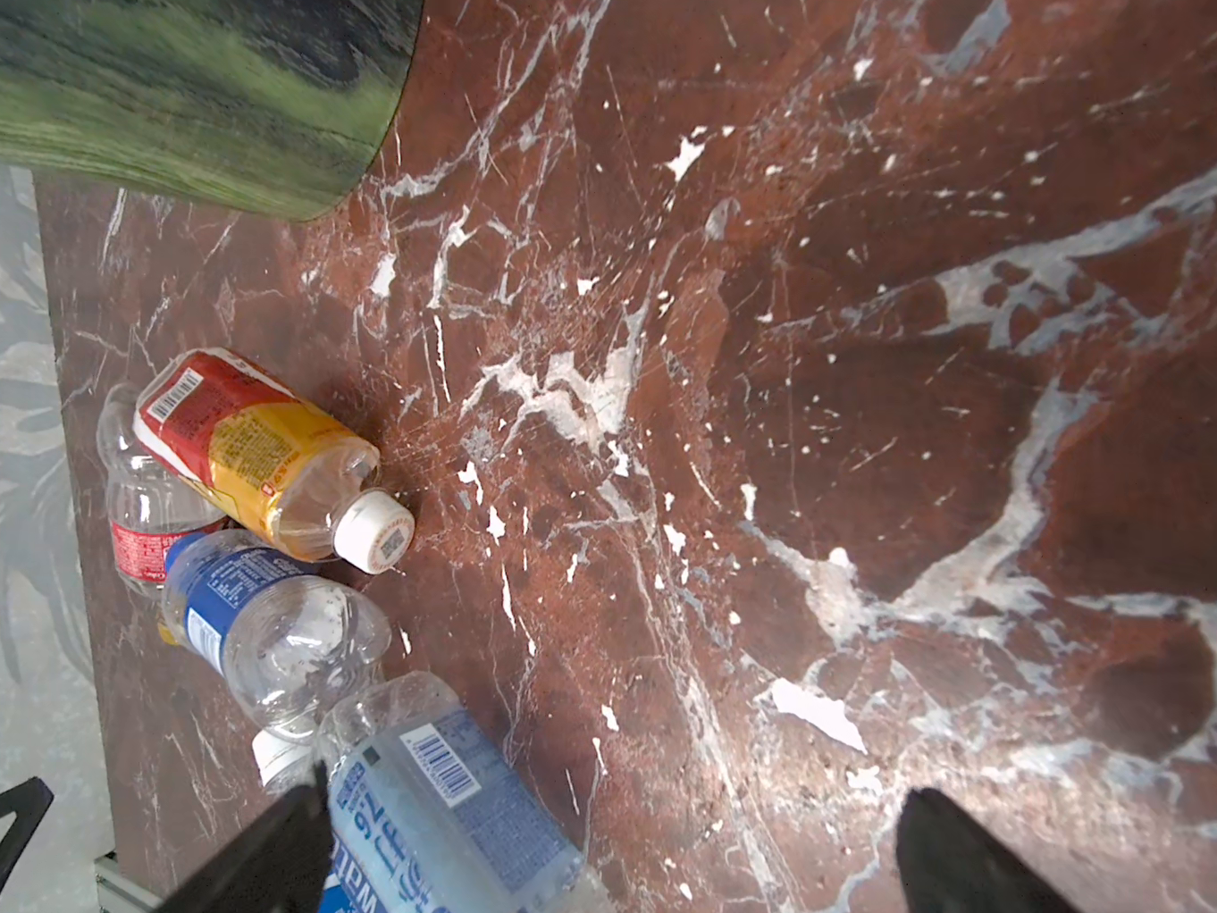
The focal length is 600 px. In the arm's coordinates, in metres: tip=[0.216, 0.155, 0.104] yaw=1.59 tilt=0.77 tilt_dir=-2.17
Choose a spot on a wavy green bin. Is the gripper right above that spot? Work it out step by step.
Wavy green bin: at (166, 61)
Spot straight below the gripper: (811, 645)
Offset right in the image ≈ -0.191 m
Offset up in the image ≈ 0.175 m
Image right, in the arm's axes = (cos(yaw), sin(yaw)) = (cos(1.59), sin(1.59)) = (-0.019, 1.000)
Image up, in the arm's axes = (-sin(yaw), cos(yaw)) = (-1.000, -0.019)
Move = offset right * image right + offset up * image up = -0.191 * (-0.019, 1.000) + 0.175 * (-1.000, -0.019) = (-0.171, -0.194) m
Goal = tip + move = (0.216, 0.155) + (-0.171, -0.194) = (0.045, -0.039) m
Distance to move = sqrt((-0.171)^2 + (-0.194)^2) = 0.259 m
Lined up (within 0.02 m)? 0.259 >= 0.02, so no
